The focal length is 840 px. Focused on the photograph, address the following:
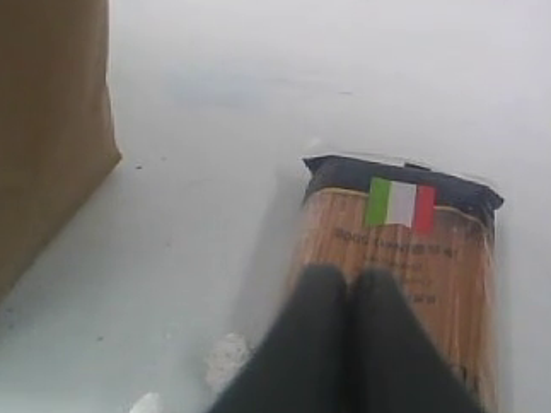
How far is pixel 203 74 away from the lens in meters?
0.489

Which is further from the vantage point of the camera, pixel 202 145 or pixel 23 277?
pixel 202 145

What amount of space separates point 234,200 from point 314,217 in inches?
2.29

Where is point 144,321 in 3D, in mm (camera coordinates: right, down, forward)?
(-50, 43, 338)

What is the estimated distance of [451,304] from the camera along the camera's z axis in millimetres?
314

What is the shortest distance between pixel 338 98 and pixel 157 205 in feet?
0.453

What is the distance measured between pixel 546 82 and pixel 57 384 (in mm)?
339

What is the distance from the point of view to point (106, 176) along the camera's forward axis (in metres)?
0.407

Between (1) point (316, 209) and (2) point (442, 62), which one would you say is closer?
(1) point (316, 209)

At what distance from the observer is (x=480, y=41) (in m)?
0.545

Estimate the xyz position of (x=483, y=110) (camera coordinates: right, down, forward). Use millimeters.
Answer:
(120, -55, 477)

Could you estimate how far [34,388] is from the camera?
0.313 m

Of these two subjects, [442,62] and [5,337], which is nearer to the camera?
[5,337]

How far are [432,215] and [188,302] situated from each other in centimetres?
10.6

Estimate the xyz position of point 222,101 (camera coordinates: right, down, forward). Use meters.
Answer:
(-0.029, -0.058, 0.467)

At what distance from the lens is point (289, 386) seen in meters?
0.085

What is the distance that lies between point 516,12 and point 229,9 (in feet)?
0.676

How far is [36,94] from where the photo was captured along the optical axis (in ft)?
1.027

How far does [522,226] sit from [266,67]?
0.185 metres

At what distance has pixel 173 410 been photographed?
1.011ft

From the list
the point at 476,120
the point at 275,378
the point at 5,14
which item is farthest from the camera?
the point at 476,120

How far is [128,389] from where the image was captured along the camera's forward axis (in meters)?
0.314

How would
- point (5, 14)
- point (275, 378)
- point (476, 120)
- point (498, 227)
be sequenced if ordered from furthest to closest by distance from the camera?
1. point (476, 120)
2. point (498, 227)
3. point (5, 14)
4. point (275, 378)
